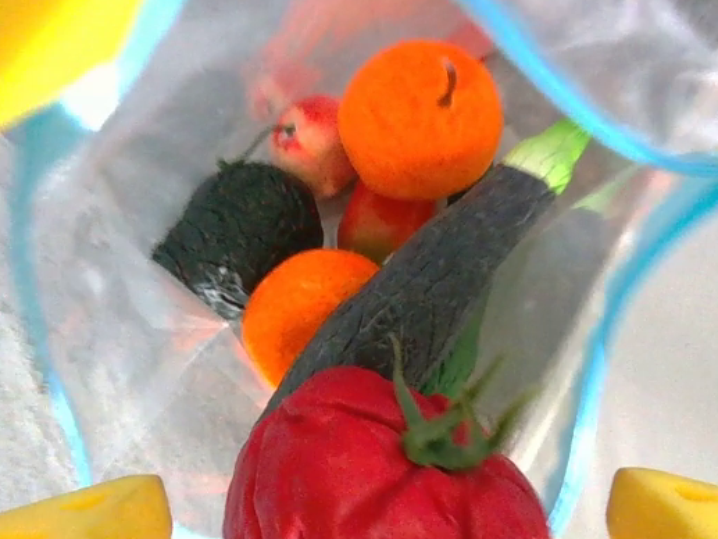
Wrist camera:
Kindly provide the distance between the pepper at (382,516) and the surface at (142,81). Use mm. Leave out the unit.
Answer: 283
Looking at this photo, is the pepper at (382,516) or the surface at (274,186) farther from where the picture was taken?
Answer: surface at (274,186)
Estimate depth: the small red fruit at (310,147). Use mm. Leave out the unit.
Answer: 236
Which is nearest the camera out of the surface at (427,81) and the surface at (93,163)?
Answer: surface at (427,81)
